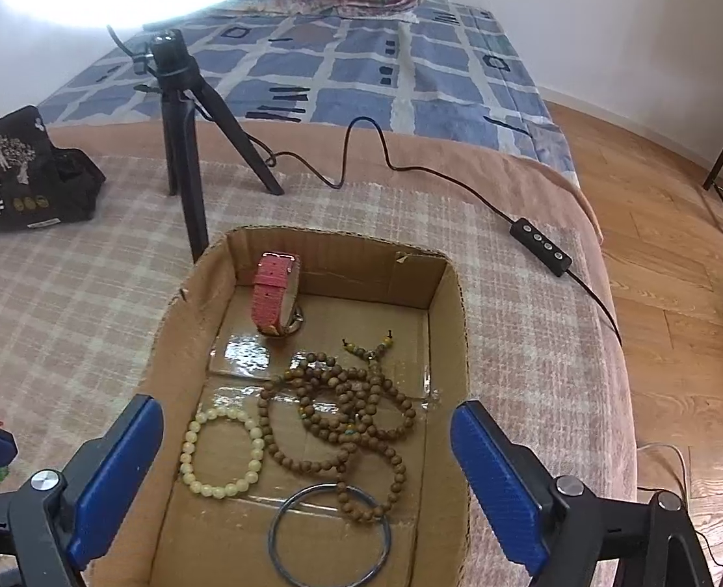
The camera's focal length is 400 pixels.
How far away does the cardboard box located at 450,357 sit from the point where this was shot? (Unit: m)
0.245
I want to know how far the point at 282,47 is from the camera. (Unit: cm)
68.2
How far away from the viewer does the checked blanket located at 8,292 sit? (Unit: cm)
28.2
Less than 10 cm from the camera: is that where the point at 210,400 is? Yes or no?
no
